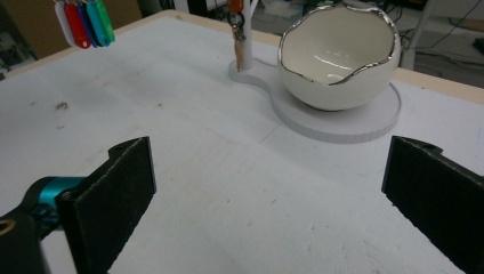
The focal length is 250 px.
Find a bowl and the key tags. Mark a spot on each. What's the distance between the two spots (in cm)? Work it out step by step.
Bowl: pixel (338, 61), depth: about 33.6 cm
Key tags: pixel (86, 22), depth: about 25.6 cm
Offset across the image: about 29.4 cm
Depth offset = 33.6 - 25.6 = 8.0 cm
Straight-line distance = sqrt(offset across the image^2 + depth offset^2) = sqrt(29.4^2 + 8.0^2) = 30.5 cm
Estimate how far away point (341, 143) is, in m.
0.29
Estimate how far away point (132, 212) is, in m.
0.08
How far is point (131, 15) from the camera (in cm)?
159.7
